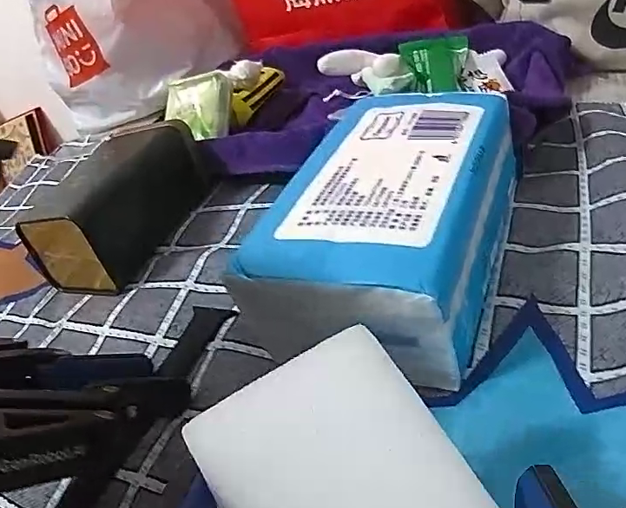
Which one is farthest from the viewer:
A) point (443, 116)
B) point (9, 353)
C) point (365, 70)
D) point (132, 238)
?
point (365, 70)

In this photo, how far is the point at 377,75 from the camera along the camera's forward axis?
1.288ft

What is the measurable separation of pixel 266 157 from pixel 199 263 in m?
0.087

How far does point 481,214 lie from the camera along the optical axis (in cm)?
21.4

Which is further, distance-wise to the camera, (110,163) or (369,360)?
(110,163)

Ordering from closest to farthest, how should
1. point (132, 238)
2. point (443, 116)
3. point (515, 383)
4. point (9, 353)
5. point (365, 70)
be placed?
point (515, 383), point (9, 353), point (443, 116), point (132, 238), point (365, 70)

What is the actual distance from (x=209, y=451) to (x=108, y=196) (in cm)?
24.1

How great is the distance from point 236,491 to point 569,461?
114 mm

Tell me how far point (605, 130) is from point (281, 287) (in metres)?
0.250

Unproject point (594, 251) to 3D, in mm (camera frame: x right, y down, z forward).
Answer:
(133, -4, 230)

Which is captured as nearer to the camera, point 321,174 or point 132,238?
point 321,174

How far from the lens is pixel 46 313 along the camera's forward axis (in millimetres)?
336

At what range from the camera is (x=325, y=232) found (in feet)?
0.670

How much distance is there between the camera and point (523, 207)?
0.905 feet

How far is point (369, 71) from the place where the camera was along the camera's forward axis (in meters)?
0.417

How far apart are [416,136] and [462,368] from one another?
0.366ft

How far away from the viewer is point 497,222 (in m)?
0.242

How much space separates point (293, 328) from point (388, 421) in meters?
0.104

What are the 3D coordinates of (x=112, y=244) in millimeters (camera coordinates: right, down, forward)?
(-124, -9, 317)

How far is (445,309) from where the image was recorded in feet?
0.570

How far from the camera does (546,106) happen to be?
291mm

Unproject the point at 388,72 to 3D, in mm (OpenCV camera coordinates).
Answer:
(54, -139, 387)

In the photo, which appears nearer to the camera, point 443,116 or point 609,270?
point 609,270
